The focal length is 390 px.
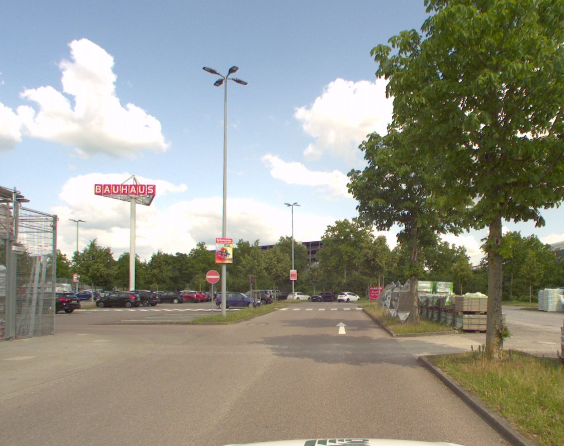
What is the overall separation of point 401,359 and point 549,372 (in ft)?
10.2

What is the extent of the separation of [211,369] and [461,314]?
8.26 m

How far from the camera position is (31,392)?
6.24 metres

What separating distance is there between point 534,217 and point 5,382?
9785 mm

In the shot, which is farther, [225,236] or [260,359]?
[225,236]

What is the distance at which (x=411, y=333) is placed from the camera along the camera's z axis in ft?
38.6

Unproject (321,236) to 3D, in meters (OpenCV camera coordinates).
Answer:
(8.25, 2.87, 78.36)

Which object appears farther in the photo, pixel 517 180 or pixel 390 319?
pixel 390 319

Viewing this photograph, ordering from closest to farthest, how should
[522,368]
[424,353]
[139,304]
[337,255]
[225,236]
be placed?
[522,368] < [424,353] < [225,236] < [139,304] < [337,255]

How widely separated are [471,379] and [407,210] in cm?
958

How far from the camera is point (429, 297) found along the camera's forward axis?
54.2 feet

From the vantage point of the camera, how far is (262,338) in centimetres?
1225

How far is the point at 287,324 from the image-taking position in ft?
56.1

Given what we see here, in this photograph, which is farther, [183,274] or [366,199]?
[183,274]

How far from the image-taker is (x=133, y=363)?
27.4ft

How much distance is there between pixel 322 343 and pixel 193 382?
16.6ft

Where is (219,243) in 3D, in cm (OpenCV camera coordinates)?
(-299, 108, 2031)

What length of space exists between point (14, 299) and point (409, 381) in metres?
12.4

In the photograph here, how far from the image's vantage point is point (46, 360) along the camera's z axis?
8872mm

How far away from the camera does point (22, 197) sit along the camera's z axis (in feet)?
49.2

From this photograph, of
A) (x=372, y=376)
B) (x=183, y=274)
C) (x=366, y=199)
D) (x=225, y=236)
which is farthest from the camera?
(x=183, y=274)

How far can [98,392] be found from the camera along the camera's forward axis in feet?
19.8

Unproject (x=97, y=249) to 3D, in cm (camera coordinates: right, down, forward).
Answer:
(-1675, 270, 3913)
